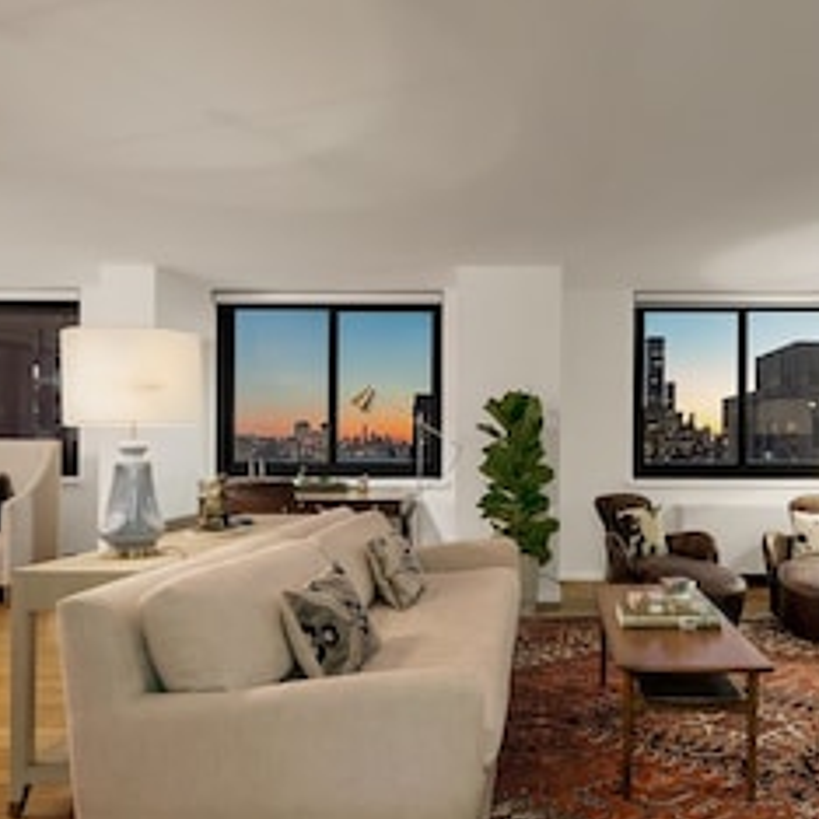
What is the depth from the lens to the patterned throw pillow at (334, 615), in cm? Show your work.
Opposite edges: (310, 579), (347, 675)
Actual span across the view ≈ 29.3 cm
Span in the image = √((347 - 310)² + (675 - 579)²) = 103 px
Focal length ≈ 860 px
Distance from the camera = focal length · actual span / span in the image = 860 · 29.3 / 103 = 244.6 cm
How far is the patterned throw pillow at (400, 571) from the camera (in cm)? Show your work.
Opposite edges: (385, 533), (407, 608)
Actual span across the view ≈ 34.2 cm
Span in the image = √((407 - 385)² + (608 - 533)²) = 78 px
Distance from the camera = focal length · actual span / span in the image = 860 · 34.2 / 78 = 377.1 cm
